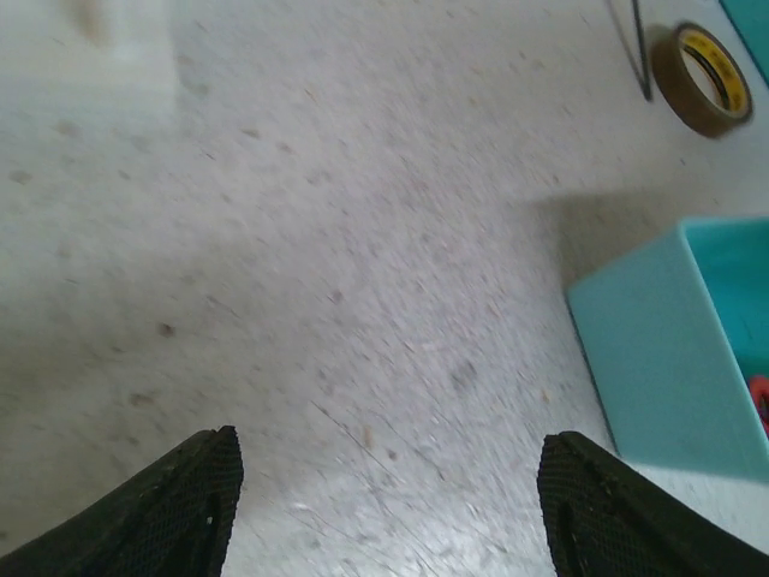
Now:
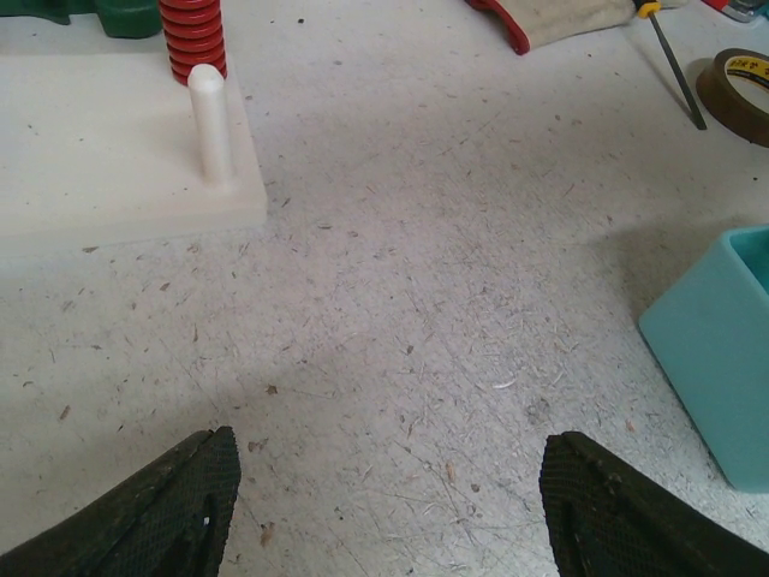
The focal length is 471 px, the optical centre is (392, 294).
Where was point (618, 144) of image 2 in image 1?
[574, 99]
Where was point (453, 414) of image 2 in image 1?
[377, 373]
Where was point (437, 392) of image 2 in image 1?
[363, 348]
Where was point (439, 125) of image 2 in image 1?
[397, 32]
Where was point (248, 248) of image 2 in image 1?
[146, 142]
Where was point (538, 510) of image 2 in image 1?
[452, 479]
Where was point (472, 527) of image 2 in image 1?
[385, 496]
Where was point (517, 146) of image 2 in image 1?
[477, 77]
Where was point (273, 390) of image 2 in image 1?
[169, 330]
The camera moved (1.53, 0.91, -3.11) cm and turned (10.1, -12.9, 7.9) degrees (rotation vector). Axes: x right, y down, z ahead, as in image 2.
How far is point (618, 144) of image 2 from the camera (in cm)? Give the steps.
Match in image 1: (574, 99)
Lens distortion: small
With the camera's turn undone = (574, 99) rotated by (-10.1, 12.9, -7.9) degrees = (667, 143)
Parallax in x = 667 - 618 = 49 px
Pixels from centre = 667 - 392 = 275 px
Depth = (focal length * move right - pixels from centre * move ahead) / parallax = (471 * 1.53 - 275 * (-3.11)) / 49 = (720.63 - (-855.25)) / 49 = 1575.88 / 49 = 32.2 cm
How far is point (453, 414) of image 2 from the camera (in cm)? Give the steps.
Match in image 1: (377, 373)
Lens distortion: small
With the camera's turn undone = (377, 373) rotated by (-10.1, 12.9, -7.9) degrees = (504, 459)
Parallax in x = 504 - 453 = 51 px
Pixels from centre = 504 - 392 = 112 px
Depth = (focal length * move right - pixels from centre * move ahead) / parallax = (471 * 1.53 - 112 * (-3.11)) / 51 = (720.63 - (-348.32)) / 51 = 1068.95 / 51 = 21.0 cm
